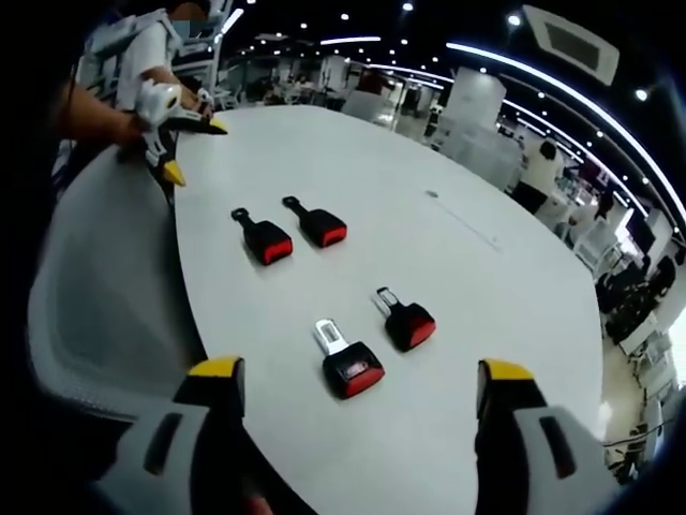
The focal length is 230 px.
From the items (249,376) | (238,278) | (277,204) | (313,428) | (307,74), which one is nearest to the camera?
(313,428)

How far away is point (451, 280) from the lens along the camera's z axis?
0.35 meters

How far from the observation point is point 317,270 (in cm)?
30.7

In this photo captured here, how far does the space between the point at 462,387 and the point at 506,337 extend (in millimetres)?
134

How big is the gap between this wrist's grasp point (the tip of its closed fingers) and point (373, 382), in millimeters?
96

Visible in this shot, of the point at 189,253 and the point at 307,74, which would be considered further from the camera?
the point at 307,74

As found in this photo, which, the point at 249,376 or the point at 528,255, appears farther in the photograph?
the point at 528,255

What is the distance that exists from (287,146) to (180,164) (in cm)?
35.1

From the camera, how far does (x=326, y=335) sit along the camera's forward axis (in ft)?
0.79

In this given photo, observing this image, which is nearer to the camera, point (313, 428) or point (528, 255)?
point (313, 428)

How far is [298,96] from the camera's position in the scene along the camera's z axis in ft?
13.55

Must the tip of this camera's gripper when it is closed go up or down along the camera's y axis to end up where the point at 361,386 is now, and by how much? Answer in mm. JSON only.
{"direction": "down", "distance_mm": 56}

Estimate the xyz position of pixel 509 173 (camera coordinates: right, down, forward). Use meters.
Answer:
(0.878, -0.495, 0.957)

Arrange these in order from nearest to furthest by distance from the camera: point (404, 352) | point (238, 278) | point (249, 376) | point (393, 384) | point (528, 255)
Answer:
point (249, 376) → point (393, 384) → point (404, 352) → point (238, 278) → point (528, 255)

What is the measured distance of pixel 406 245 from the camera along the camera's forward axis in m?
0.39

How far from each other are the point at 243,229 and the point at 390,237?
0.805 ft

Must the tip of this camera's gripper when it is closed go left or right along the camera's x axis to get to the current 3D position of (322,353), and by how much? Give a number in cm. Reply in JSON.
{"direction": "left", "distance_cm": 3.4}

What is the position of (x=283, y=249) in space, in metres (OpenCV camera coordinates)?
(-0.090, -0.018, 0.294)

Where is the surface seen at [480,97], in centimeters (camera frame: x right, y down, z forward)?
(284.4, -362.7, 334.9)

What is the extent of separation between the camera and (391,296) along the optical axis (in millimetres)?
292

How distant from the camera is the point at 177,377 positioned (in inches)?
5.89

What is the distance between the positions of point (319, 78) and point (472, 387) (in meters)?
6.15

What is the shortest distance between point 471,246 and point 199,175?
0.66 metres

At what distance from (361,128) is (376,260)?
1.03m

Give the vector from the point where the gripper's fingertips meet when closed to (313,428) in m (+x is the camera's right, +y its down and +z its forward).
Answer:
(-0.039, 0.093, 0.043)

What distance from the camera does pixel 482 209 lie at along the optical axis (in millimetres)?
617

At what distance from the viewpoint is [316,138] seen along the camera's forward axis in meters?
0.76
